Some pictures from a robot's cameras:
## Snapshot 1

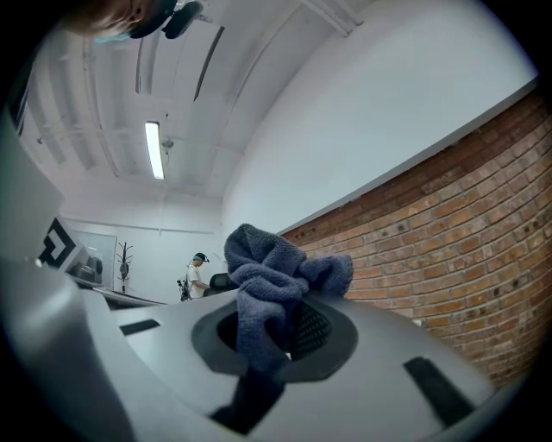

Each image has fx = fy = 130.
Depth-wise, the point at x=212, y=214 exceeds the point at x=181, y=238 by 0.66 metres.
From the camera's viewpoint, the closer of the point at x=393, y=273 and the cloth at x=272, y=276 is the cloth at x=272, y=276.
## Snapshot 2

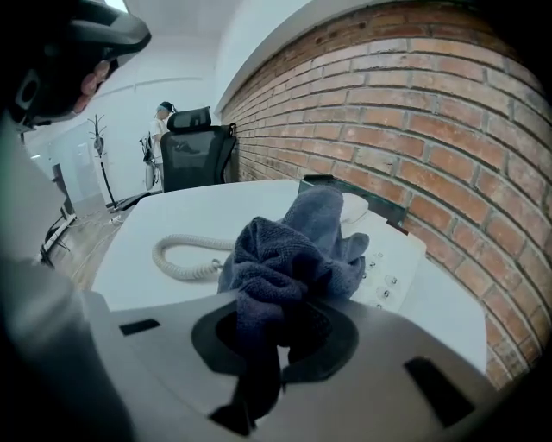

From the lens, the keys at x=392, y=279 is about 0.10 metres away.
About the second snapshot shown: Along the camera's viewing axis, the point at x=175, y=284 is 0.13 metres out.
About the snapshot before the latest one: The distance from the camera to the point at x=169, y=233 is 2.46 metres.
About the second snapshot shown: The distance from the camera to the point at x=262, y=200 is 0.37 metres.
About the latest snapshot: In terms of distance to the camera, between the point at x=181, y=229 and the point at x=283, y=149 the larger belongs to the point at x=283, y=149.
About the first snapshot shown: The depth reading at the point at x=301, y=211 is 0.88 metres.
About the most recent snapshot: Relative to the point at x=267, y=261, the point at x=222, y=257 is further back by 0.09 metres.
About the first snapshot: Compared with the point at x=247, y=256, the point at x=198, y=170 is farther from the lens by 2.31 metres.
